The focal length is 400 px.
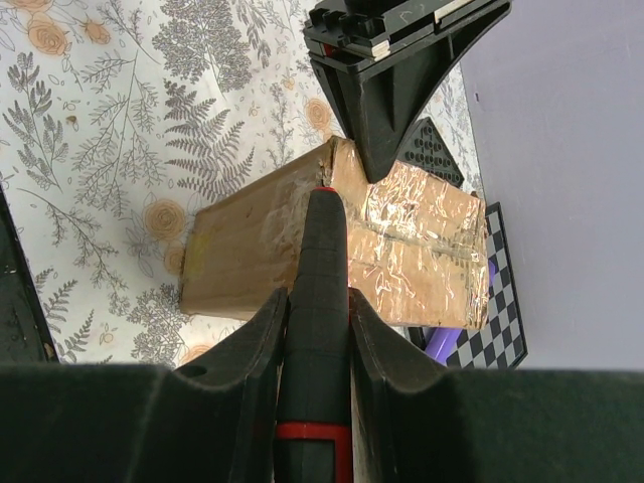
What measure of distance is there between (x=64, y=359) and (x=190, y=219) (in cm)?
16.1

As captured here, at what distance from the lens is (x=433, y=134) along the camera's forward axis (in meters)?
0.617

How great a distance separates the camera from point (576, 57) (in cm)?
61.7

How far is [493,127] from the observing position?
73.8 centimetres

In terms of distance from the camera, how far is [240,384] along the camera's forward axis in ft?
0.205

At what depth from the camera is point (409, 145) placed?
583 mm

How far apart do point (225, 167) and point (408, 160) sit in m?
0.283

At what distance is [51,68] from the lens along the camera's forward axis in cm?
32.4

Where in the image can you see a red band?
(314, 431)

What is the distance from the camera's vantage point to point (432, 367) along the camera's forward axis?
0.077 meters

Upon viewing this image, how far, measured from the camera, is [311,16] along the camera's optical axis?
22.4cm

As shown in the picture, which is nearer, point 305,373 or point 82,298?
point 305,373

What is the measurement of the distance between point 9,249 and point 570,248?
787 mm

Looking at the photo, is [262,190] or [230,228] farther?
[230,228]

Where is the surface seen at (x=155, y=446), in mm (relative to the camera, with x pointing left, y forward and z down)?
(16, 38, 20)

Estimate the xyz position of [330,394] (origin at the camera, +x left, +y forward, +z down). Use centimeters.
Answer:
(-0.2, 9.5, 3.6)

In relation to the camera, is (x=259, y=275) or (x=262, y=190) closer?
(x=259, y=275)

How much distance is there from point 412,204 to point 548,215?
0.550 meters
